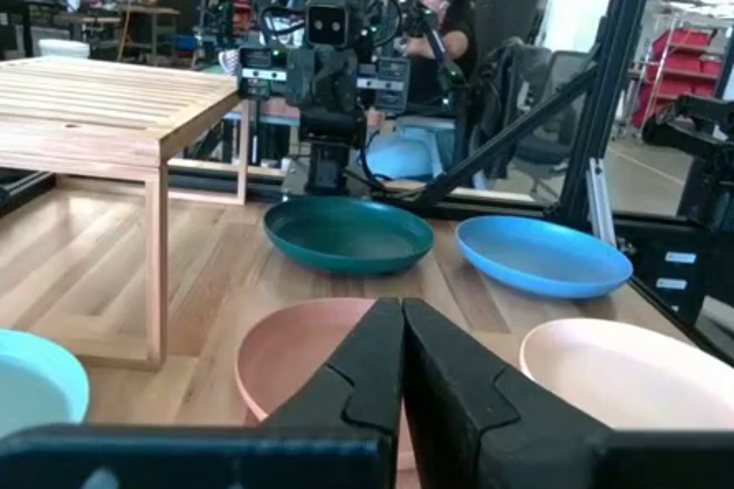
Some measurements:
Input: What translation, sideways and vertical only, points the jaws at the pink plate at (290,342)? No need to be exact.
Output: 65mm left, 178mm down
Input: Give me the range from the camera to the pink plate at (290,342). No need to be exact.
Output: 432mm
